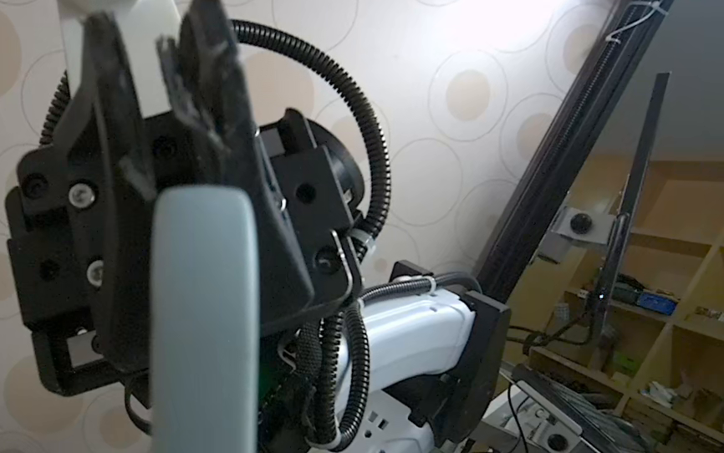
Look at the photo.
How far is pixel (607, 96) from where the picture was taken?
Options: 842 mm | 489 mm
842 mm

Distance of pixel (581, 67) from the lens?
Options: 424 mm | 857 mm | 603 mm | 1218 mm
857 mm

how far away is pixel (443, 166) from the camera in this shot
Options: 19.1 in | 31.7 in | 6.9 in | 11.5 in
31.7 in

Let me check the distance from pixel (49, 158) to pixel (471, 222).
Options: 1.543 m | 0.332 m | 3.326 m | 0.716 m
0.716 m

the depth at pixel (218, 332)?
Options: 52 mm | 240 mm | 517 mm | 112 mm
52 mm

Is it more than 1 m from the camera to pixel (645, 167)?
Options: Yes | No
No

